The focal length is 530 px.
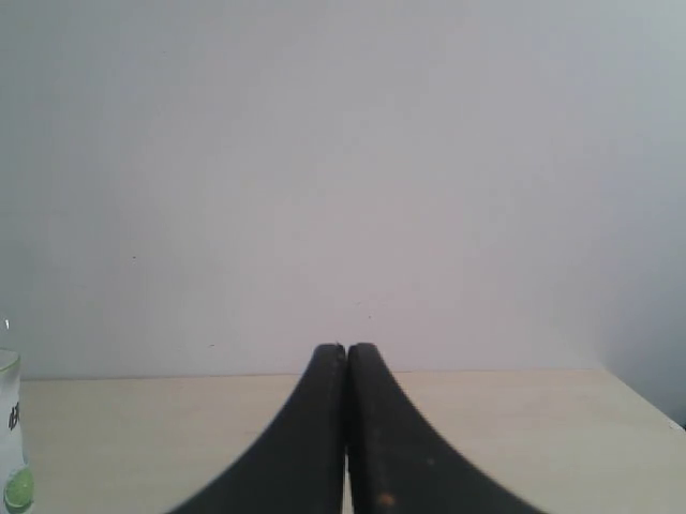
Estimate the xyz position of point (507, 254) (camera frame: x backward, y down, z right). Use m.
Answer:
(-0.689, 0.023, 0.216)

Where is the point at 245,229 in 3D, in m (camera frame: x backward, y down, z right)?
(-0.661, -0.008, -0.120)

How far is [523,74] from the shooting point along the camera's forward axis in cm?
62.8

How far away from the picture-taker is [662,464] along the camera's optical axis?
0.541 m

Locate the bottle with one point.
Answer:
[12, 439]

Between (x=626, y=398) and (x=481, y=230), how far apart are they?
28.0 centimetres

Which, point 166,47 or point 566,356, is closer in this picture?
point 166,47

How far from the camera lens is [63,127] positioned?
615mm

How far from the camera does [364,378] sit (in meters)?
0.098

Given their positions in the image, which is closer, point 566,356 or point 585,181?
point 585,181

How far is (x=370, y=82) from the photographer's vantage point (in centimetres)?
62.0

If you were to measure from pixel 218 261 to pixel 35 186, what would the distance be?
228 mm

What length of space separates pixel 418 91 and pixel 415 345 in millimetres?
333

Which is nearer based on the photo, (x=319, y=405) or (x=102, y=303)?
(x=319, y=405)

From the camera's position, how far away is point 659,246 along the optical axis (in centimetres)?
69.7

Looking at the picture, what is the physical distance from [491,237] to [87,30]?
0.534m

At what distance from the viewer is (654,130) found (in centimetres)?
65.5

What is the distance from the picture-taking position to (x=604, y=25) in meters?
0.618
